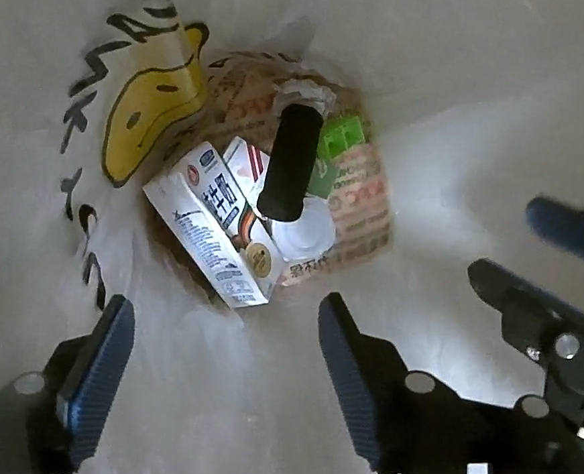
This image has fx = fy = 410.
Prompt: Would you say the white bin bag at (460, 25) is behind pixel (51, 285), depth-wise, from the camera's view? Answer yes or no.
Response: Yes

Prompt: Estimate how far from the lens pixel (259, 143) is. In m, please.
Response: Approx. 0.304 m

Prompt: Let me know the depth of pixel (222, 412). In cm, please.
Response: Approx. 19.2 cm

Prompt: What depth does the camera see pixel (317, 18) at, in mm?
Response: Approx. 186 mm

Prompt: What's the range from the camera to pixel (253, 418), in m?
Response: Approx. 0.199 m

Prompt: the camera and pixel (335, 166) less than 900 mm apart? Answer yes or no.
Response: Yes

